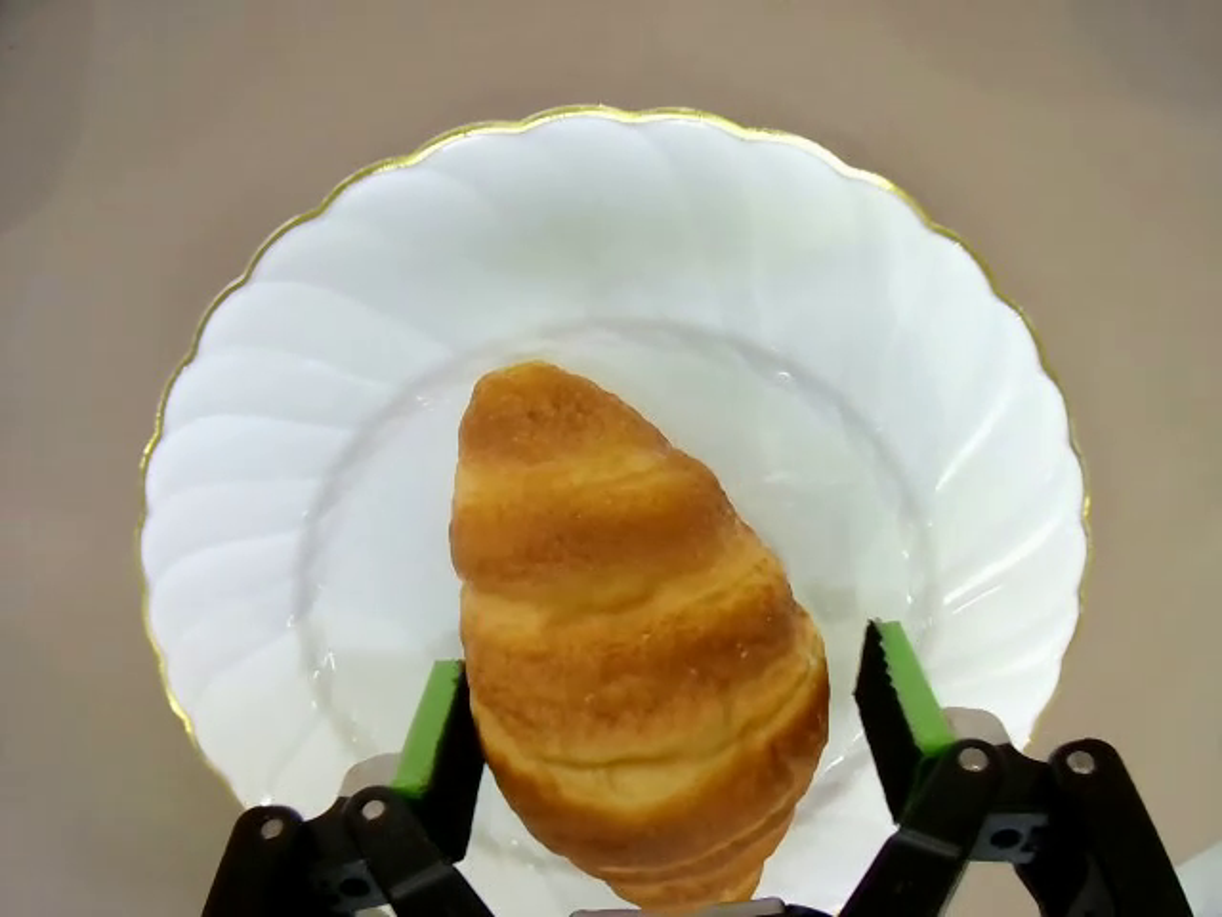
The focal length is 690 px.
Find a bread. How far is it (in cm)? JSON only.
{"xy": [631, 650], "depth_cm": 10.9}
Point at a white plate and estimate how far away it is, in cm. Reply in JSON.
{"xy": [917, 383], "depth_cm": 12.8}
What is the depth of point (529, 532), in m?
0.11
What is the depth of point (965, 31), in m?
0.12
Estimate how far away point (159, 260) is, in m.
0.13
